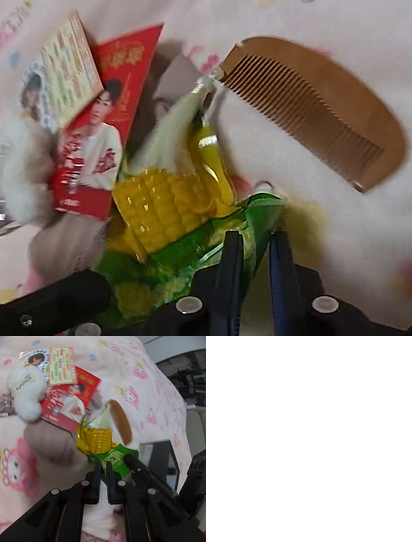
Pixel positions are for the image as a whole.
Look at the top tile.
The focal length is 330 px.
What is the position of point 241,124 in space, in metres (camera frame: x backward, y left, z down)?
(-0.190, -0.021, -0.025)

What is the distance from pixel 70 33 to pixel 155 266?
0.733 ft

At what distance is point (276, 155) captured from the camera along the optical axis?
0.569ft

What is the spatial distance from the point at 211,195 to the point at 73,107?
14.4cm

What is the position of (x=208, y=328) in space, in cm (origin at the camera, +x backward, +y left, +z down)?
(-7.4, 0.1, 3.9)

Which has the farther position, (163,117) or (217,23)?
(217,23)

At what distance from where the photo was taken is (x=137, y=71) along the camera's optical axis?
0.214m

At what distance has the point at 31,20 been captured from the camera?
1.000ft

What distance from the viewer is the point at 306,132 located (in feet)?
0.555

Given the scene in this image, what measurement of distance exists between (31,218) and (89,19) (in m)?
0.172

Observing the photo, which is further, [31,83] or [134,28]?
[31,83]

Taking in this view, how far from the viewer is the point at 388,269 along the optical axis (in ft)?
0.427

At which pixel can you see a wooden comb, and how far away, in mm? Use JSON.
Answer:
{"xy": [313, 110], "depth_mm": 170}

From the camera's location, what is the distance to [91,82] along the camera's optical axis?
0.235 m

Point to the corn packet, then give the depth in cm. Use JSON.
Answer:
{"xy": [163, 202], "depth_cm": 15.4}

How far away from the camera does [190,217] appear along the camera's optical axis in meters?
0.152

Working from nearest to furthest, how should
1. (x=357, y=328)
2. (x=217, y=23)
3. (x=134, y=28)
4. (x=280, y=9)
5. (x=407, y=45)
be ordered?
1. (x=357, y=328)
2. (x=407, y=45)
3. (x=280, y=9)
4. (x=217, y=23)
5. (x=134, y=28)

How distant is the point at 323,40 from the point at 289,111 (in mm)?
52

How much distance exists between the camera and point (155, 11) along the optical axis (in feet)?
0.811
